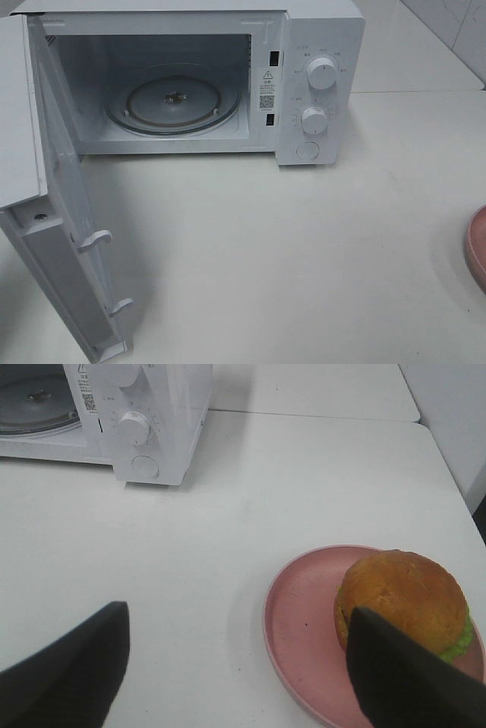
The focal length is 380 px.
- fingertip distance (the shallow round pink plate at pixel (x=304, y=629)): 0.283m
